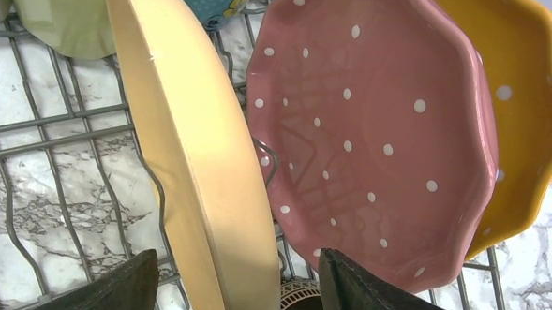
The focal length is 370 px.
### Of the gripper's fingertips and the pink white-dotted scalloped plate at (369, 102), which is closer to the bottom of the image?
The gripper's fingertips.

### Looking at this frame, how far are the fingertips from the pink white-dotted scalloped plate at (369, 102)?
11.6 cm.

